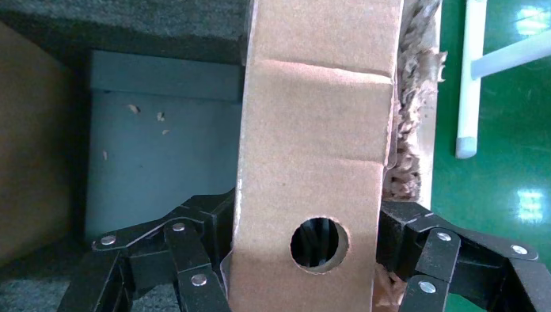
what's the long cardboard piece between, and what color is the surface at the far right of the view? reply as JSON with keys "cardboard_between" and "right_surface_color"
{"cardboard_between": "the two black gripper fingers", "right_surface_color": "green"}
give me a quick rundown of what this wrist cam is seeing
A black two-fingered gripper is around a long brown cardboard piece with a round hole near the bottom of the view. To the left is a dark grey area with a flat grey panel and a few small pale scraps on it, plus a brown surface at the far left edge. To the right are some ragged brownish material along a pale edge and white rods over a shiny green surface.
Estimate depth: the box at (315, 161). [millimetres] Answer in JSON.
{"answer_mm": 119}
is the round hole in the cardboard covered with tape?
No, it's open.
